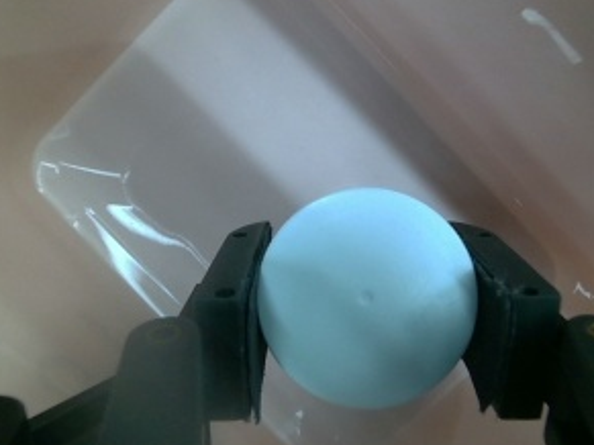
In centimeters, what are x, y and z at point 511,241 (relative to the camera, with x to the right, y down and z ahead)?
(9.0, 0.8, 18.2)

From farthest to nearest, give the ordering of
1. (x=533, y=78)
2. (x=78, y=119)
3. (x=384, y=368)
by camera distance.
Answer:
(x=78, y=119) > (x=533, y=78) > (x=384, y=368)

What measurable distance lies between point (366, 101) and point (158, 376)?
14.9 centimetres

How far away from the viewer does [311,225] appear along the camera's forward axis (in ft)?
0.281

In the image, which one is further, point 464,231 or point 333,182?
point 333,182

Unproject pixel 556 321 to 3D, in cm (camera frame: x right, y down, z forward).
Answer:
(4.2, 1.6, 7.0)

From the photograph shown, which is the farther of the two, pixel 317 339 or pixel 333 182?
pixel 333 182

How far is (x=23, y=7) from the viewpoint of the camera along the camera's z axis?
144mm

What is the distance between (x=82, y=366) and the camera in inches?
8.28

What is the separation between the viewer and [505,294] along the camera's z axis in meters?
0.072

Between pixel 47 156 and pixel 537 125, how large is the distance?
20.8cm

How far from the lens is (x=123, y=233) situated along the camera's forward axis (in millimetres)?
199

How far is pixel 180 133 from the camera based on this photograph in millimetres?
192

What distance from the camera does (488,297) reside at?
3.07 inches

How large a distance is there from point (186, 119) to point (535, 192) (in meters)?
0.149

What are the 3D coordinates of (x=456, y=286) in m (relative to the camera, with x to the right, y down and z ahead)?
(0.030, 0.012, 0.081)

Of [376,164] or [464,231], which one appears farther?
[376,164]

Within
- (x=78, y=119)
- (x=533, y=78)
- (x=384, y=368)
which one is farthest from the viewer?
(x=78, y=119)

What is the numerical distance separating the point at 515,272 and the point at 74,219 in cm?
18.6

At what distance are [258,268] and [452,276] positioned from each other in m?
0.038

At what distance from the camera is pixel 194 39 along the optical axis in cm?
18.8

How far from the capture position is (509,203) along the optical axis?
0.592ft

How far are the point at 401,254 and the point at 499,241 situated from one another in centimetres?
2.5
